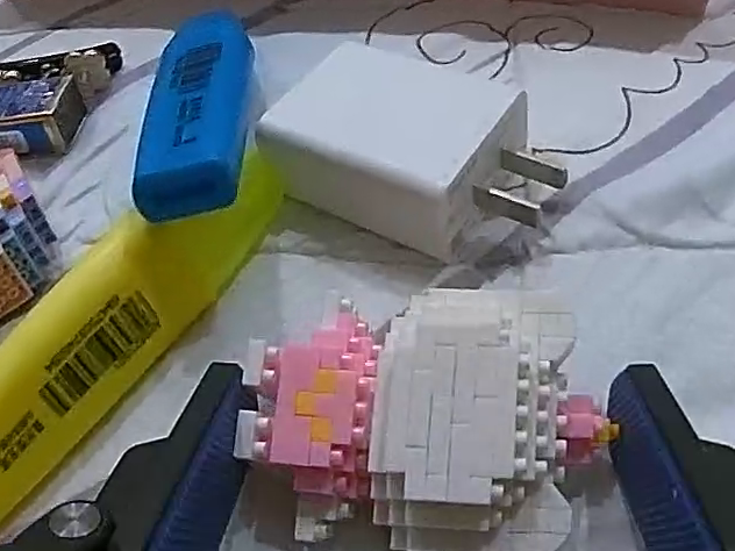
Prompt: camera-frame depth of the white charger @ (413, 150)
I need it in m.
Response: 0.143 m

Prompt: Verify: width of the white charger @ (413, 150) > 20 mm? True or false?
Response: true

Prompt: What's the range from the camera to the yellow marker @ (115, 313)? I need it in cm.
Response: 12.6 cm

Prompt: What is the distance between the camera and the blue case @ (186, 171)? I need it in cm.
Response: 12.5 cm

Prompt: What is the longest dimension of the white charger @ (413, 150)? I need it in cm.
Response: 5.7 cm

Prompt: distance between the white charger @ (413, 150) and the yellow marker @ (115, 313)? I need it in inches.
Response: 2.6 in

